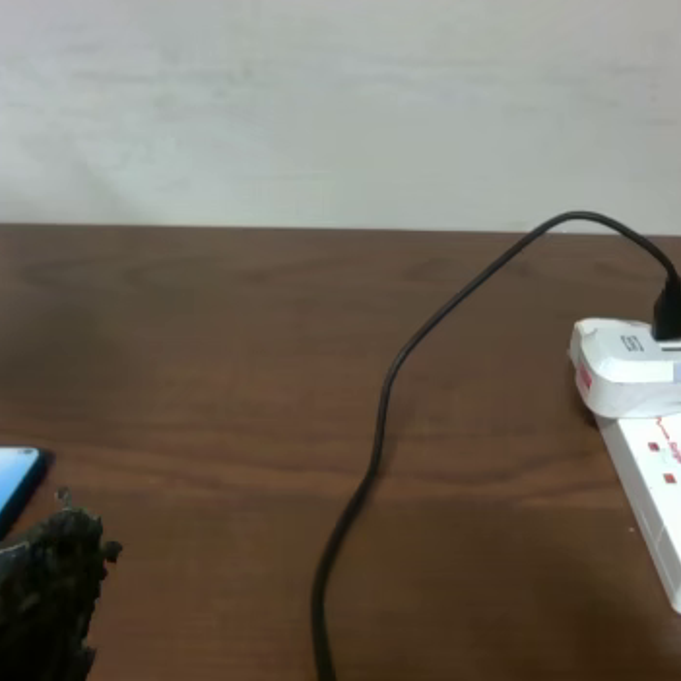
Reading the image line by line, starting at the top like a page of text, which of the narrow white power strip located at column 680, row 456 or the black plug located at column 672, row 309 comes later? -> the narrow white power strip
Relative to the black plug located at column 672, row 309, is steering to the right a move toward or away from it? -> toward
